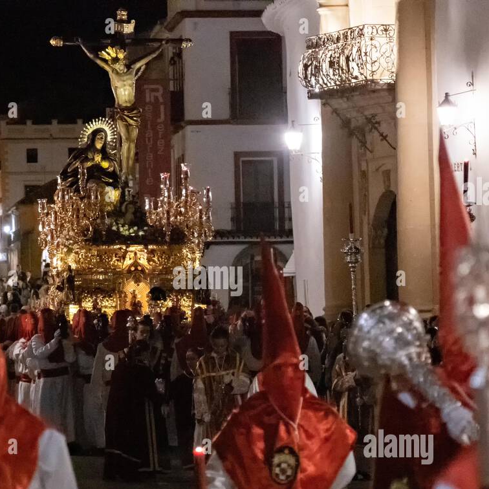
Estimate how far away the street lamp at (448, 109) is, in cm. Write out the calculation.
Edges: (447, 92), (447, 127)
True size ≈ 37.8 cm
Apparent size = 127 - 92 = 35 px
Focal length ≈ 1450 px
Depth = focal length · true size / apparent size = 1450 · 37.8 / 35 = 1566.0 cm
